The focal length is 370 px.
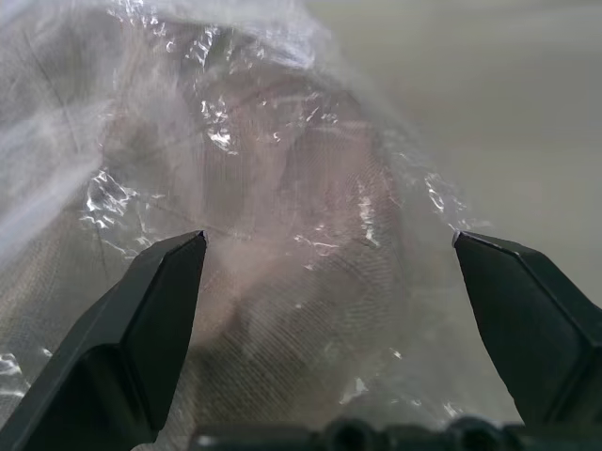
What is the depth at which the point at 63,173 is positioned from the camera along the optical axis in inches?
5.06

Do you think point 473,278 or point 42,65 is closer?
point 473,278

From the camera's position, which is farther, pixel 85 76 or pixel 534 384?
pixel 85 76

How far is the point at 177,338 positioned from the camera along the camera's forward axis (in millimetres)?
78

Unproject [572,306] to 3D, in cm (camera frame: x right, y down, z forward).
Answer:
(4.9, 1.4, 6.5)

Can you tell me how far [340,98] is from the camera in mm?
139

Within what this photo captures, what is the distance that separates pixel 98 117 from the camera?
0.141 metres

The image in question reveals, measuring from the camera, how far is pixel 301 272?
10.7cm

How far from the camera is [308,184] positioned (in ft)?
0.411

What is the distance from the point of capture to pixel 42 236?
10.9cm

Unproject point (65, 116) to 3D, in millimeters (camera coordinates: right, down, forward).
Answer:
(-93, -44, 145)

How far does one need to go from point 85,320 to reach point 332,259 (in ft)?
0.217

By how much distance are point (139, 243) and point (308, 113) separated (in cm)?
7.5

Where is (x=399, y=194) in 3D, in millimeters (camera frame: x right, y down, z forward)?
(30, -10, 113)

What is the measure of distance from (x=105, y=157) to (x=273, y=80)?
0.067 metres

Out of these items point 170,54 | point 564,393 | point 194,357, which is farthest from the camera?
point 170,54

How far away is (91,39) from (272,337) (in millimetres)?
153

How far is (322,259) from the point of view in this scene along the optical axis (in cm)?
11.1

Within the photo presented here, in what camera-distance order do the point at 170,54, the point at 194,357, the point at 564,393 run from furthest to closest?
the point at 170,54 > the point at 194,357 > the point at 564,393

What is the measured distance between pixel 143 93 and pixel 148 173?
3.8cm

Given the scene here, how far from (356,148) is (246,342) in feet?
0.239

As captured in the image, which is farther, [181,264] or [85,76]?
[85,76]

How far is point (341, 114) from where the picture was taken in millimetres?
136
